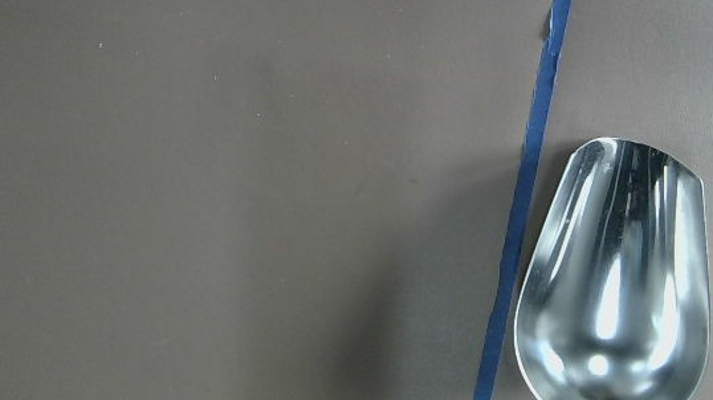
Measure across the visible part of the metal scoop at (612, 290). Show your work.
Real span ≈ 9.7 cm
Endpoints: (521, 290), (708, 290)
Span in pixels = 708 - 521 = 187 px
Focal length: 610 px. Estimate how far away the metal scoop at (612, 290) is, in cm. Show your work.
Distance = focal length × real span / span in pixels = 610 × 9.7 / 187 = 31.6 cm
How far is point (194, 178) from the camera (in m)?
0.360
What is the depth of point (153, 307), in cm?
36.6
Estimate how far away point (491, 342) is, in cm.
35.4
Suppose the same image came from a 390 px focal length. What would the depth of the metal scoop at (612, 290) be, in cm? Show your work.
Distance = focal length × real span / span in pixels = 390 × 9.7 / 187 = 20.2 cm
